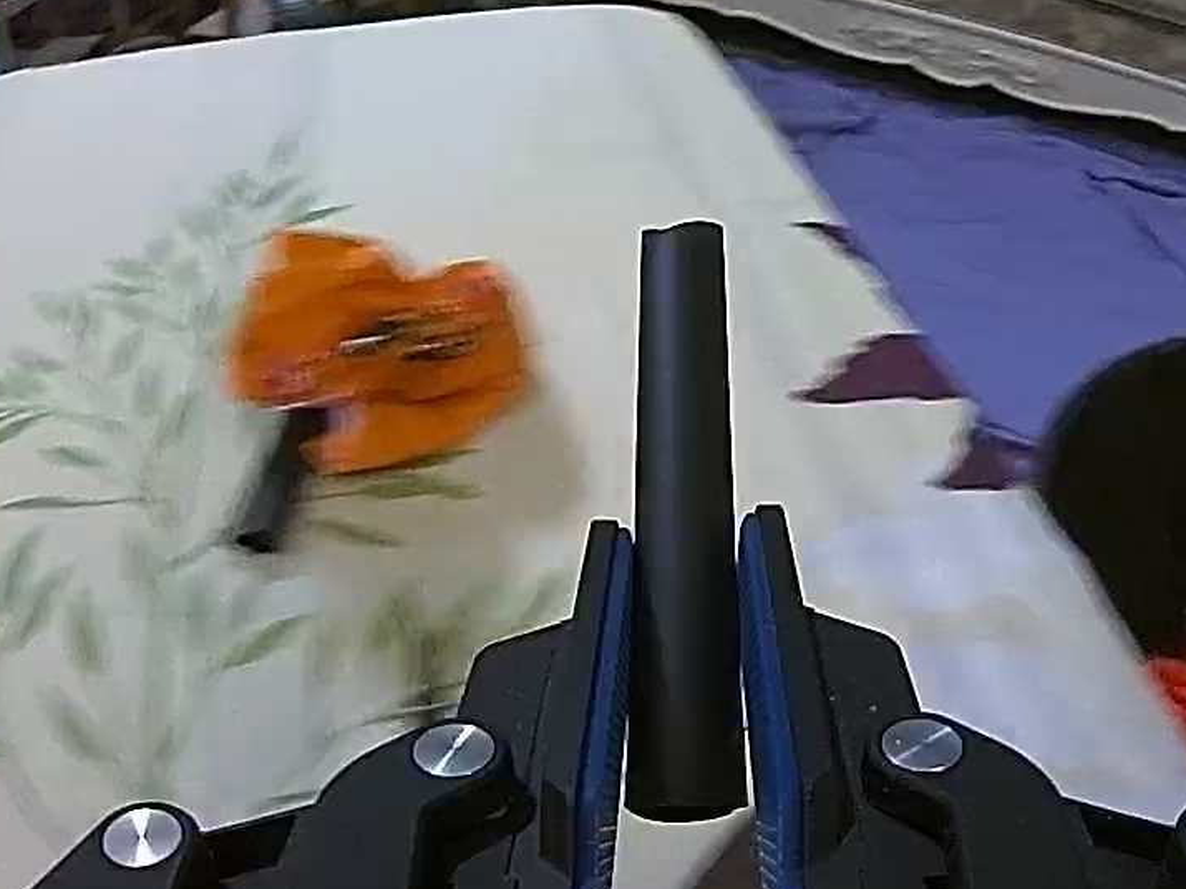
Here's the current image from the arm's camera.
Query: Hooking the crumpled orange wrapper at (382, 370) and towing it leftward across the picture would take it which way, toward the centre or away from the centre?
Result: away from the centre
Query: To spot the crumpled orange wrapper at (382, 370) near the end of an edge-to-edge sweep of the photo, should the sweep begin at the right or left edge?
Result: right
Query: To crop away whatever lies beyond the short black tube at (269, 503), on the side opposite the long black tube at (680, 498), which edge of the image would you trim, right or left?
Result: left
